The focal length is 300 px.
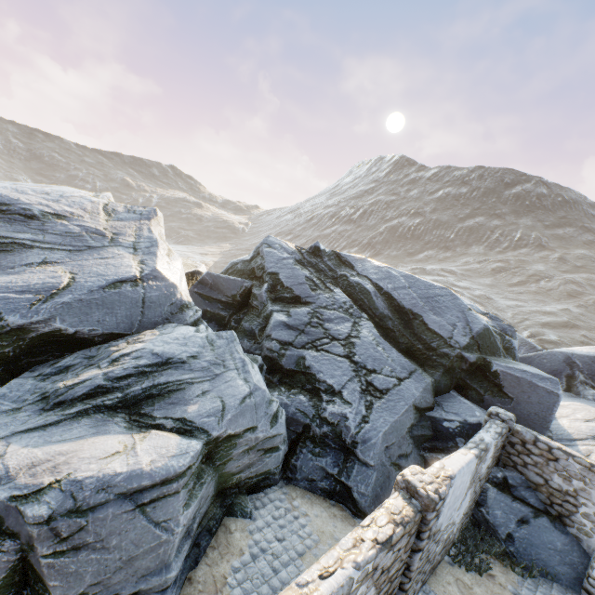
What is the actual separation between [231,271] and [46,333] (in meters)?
11.1

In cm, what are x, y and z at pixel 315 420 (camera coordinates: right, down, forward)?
(56, 378, 913)

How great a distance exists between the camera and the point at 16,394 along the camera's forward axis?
24.2 feet

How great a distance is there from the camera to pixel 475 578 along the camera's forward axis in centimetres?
729

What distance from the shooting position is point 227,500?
756cm

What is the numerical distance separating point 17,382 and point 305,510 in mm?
8325

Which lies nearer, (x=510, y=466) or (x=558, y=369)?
(x=510, y=466)

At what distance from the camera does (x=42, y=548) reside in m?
4.60

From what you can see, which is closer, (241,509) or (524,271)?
(241,509)

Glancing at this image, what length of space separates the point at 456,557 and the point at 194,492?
6807 mm

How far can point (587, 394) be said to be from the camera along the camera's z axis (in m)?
14.1

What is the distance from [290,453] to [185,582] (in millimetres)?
4000

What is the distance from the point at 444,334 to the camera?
12.4 meters

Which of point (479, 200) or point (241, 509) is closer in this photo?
point (241, 509)

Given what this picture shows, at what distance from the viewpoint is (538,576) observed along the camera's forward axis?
305 inches

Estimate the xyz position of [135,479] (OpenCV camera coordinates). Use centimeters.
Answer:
(-288, 323, 529)

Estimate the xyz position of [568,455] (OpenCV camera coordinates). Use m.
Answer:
(7.64, 4.44, 8.39)

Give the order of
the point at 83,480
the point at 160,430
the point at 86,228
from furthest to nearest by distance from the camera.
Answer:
the point at 86,228 > the point at 160,430 > the point at 83,480

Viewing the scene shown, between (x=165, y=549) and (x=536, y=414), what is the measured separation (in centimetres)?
1253

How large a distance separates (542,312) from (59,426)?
4737 centimetres

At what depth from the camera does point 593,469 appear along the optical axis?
8.04 m

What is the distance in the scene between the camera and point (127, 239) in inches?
494

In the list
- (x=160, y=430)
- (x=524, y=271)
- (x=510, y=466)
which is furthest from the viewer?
(x=524, y=271)
